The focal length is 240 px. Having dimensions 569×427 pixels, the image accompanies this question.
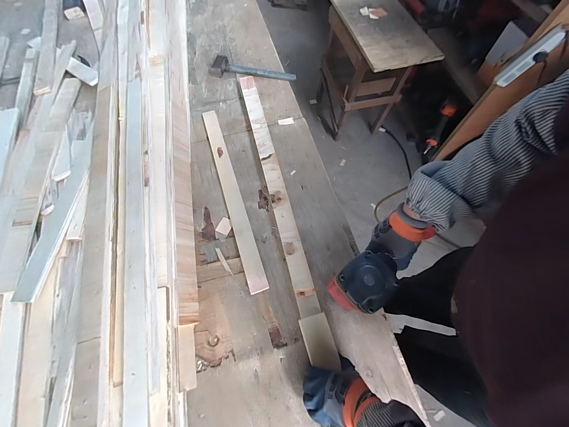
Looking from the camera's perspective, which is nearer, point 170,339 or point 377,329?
point 170,339

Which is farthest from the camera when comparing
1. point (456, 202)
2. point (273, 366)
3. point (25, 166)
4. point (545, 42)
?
point (545, 42)

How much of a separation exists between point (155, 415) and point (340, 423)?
1.041ft

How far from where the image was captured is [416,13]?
1182mm

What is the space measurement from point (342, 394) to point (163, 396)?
0.314m

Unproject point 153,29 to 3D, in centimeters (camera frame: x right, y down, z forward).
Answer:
(-48.3, -67.8, 89.7)

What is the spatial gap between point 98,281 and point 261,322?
352mm

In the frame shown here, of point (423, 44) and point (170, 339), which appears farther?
point (423, 44)

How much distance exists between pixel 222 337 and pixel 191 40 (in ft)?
3.709

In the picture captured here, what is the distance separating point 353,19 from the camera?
1.130 metres

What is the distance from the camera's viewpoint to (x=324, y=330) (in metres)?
0.522

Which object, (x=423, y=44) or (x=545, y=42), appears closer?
(x=545, y=42)

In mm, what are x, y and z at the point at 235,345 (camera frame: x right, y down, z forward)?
(-110, 300, 550)

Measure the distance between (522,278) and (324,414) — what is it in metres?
0.410

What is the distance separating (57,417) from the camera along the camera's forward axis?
1.573 ft

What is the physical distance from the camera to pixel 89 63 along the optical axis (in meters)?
0.945

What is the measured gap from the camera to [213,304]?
23.10 inches

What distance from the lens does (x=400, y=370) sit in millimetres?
525

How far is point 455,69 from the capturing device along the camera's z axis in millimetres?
1077

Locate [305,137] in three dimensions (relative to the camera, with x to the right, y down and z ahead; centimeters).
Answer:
(6.7, -24.8, 78.9)

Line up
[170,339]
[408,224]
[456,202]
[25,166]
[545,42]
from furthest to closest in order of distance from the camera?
[545,42] > [25,166] > [170,339] > [408,224] > [456,202]

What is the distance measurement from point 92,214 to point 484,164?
75.4 cm

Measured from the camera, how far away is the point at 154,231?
537 mm
